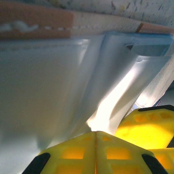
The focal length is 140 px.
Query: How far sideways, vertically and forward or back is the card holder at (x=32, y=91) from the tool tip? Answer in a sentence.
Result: The arm brings its fingertips to the card holder at (x=32, y=91) by translating the gripper 0.8 inches to the left, 2.0 inches up and 1.1 inches back.
